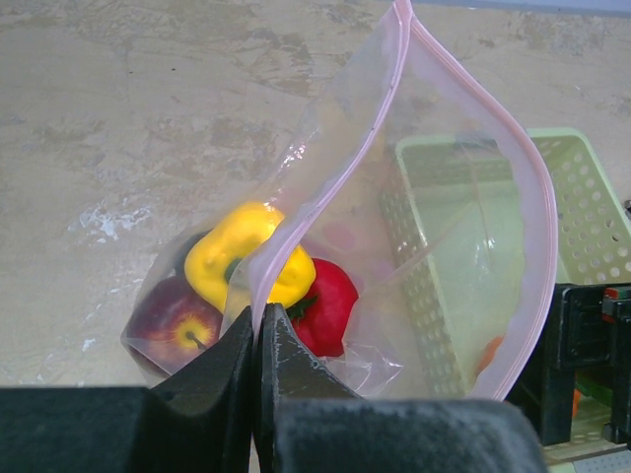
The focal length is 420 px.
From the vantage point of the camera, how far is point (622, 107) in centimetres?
59.7

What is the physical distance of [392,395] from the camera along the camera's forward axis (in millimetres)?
390

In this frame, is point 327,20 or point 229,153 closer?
point 229,153

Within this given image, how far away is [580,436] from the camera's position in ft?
1.18

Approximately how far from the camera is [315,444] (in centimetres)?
3.0

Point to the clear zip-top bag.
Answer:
[446, 247]

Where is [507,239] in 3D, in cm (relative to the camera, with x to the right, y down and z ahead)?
(20.9, 0.4, 47.8)

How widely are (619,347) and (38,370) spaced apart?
0.42 metres

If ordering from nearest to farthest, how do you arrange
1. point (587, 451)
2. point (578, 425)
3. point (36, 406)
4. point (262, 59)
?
point (36, 406)
point (587, 451)
point (578, 425)
point (262, 59)

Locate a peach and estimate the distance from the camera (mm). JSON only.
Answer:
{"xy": [173, 319], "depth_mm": 265}

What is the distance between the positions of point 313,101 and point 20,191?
32.7 cm

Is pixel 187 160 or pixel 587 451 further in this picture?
pixel 187 160

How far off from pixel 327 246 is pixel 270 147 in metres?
0.13

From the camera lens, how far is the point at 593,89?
60.2 centimetres

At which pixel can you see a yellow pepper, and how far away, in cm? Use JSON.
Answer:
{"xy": [233, 247], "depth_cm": 26.1}

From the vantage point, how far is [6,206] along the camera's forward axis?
0.39 metres

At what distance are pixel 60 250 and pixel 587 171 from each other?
52.2 cm

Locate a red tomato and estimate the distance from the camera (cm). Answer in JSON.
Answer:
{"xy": [326, 306], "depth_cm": 29.4}

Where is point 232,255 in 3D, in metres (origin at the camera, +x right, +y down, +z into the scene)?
(-0.052, 0.012, 0.261)

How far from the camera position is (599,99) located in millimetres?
597

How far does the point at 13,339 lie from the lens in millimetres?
346
